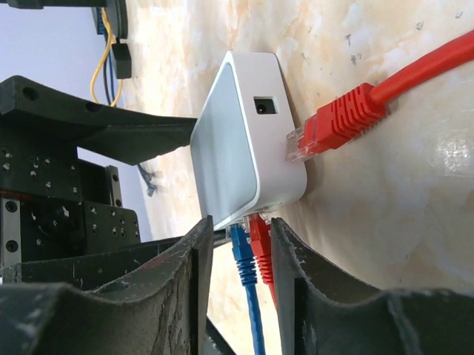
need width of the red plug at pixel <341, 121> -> 1.5 cm
